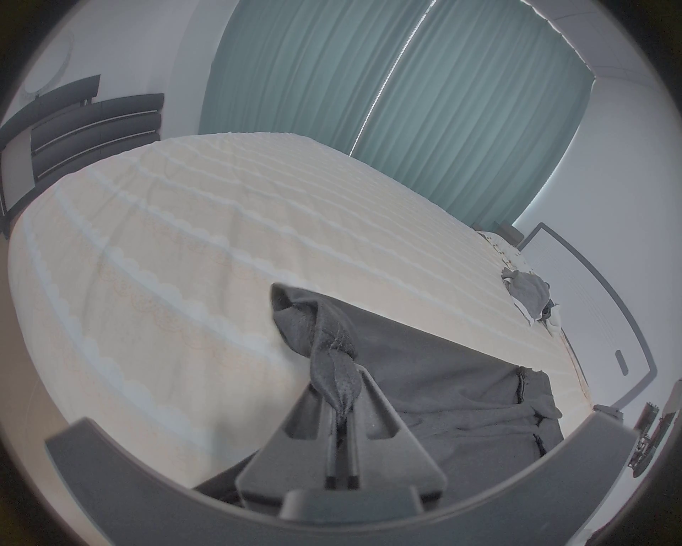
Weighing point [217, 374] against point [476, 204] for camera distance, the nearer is point [217, 374].
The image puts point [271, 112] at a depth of 122.7 cm.
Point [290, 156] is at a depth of 52.9 cm.
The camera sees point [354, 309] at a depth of 18.8 cm.
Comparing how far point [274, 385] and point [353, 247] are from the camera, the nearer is point [274, 385].
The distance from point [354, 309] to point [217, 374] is 13.5 cm.
